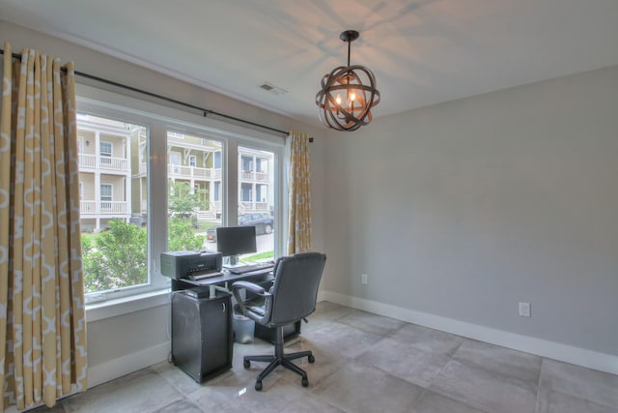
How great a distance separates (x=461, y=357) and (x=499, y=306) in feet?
2.25

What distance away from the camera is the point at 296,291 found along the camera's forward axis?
90.2 inches

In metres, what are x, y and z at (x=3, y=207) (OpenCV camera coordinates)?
(-1.78, 0.01, 1.76)

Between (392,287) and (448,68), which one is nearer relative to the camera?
(448,68)

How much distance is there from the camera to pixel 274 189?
3.88m

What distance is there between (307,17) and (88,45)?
163 cm

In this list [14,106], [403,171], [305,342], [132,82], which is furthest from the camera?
[403,171]

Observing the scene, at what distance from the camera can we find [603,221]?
8.25 ft

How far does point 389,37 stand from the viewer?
2.07 m

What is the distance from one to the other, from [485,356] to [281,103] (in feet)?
10.7

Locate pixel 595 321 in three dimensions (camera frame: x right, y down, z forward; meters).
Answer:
(2.42, 0.97, 2.54)

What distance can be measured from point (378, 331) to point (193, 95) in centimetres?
309

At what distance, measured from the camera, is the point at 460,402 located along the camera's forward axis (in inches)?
82.7

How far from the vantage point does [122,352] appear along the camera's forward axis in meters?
2.38

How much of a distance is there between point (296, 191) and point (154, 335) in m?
2.09

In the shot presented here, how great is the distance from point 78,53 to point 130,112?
493 mm

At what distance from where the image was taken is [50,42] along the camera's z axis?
2.07 m

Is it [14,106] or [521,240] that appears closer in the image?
[14,106]

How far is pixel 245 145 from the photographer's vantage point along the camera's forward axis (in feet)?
11.4

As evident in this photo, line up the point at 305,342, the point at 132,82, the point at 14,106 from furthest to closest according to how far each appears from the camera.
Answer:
the point at 305,342
the point at 132,82
the point at 14,106

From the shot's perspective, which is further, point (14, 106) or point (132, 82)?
point (132, 82)

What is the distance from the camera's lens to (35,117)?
6.13ft

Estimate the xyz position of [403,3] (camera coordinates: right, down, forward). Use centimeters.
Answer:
(54, -116, 173)
